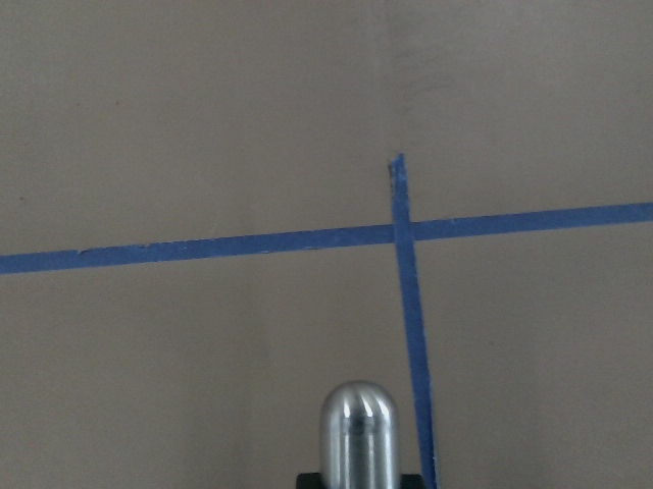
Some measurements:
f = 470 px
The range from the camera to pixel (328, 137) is 0.250 m.
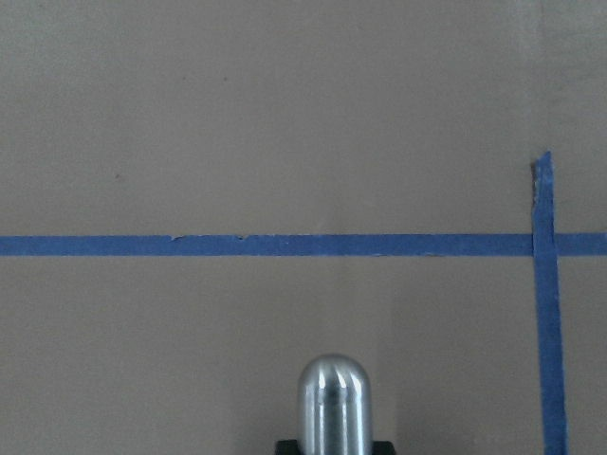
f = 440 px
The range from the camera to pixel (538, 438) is 0.185 m.
